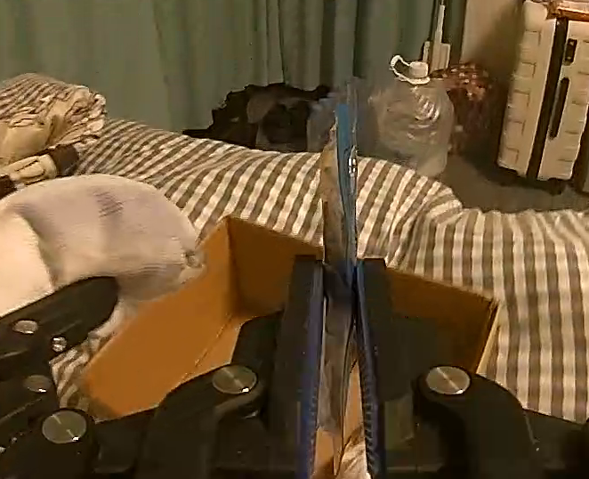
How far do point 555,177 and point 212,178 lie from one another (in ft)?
4.929

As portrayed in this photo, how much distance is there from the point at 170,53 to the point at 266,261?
4.961ft

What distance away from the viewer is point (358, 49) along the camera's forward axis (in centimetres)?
218.7

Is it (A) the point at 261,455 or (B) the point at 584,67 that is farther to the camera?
(B) the point at 584,67

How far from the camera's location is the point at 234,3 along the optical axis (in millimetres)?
2067

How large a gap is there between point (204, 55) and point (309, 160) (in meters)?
1.507

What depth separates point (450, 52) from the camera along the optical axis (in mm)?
2036

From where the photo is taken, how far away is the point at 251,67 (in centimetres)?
235.5

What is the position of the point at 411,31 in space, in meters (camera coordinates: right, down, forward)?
(0.476, -0.838, 2.080)

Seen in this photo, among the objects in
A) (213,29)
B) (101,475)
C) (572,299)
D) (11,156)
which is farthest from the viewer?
(213,29)

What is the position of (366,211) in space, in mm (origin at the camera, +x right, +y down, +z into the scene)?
(73, -28, 560)

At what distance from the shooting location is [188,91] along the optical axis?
192.0cm

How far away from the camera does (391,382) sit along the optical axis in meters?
0.086

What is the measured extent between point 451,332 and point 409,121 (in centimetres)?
127.4

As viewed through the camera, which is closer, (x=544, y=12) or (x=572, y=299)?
(x=572, y=299)

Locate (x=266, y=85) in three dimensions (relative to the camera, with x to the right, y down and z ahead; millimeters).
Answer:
(-129, -676, 2364)

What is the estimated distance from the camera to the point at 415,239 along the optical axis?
1.733ft

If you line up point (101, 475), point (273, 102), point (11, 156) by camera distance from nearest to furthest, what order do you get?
1. point (101, 475)
2. point (11, 156)
3. point (273, 102)

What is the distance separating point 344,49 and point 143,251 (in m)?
2.182

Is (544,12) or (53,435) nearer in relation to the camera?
(53,435)

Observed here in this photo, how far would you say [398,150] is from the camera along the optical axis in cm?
163.4

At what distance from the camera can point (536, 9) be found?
144.9cm

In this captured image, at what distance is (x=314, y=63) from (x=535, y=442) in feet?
7.823
